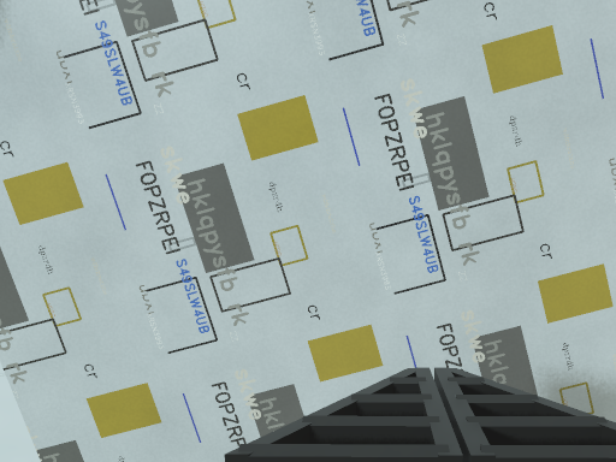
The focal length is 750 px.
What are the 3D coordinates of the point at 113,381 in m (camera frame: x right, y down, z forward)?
(-0.055, 0.043, 0.219)

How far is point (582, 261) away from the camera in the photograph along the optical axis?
202 millimetres

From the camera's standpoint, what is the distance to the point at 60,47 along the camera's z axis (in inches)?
7.72

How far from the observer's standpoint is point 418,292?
0.680 ft

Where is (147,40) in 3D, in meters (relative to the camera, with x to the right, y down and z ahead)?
(-0.041, -0.049, 0.194)

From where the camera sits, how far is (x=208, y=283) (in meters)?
0.210

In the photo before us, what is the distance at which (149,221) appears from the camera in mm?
206

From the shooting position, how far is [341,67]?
19.3cm

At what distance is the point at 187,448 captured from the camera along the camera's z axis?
0.223 metres

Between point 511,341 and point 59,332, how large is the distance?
12.7 cm

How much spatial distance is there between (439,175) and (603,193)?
0.044 m

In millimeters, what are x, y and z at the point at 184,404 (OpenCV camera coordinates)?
(-35, 50, 220)

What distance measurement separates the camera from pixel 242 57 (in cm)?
19.4

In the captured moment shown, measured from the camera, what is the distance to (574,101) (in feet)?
0.629

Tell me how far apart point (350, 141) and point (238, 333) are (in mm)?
63
